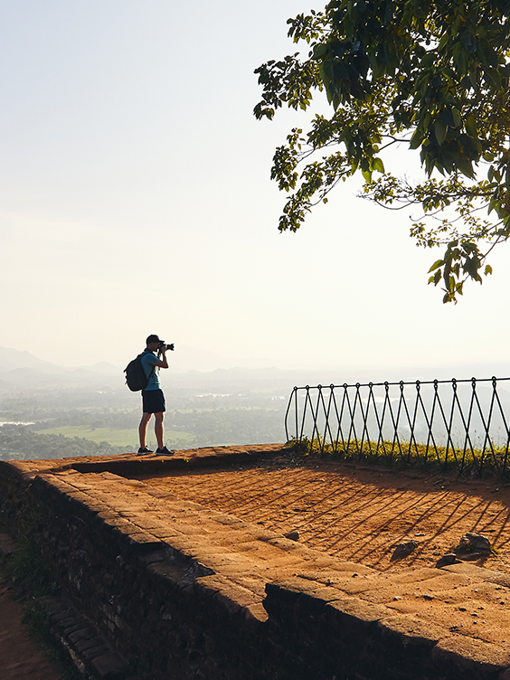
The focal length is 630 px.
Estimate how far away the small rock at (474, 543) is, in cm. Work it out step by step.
Endpoints: (454, 550), (490, 549)
Real span ≈ 29.7 cm
Span in the image = √((490 − 454)² + (550 − 549)²) = 36 px
Depth = focal length × real span ÷ span in the image = 630 × 29.7 ÷ 36 = 519.8 cm
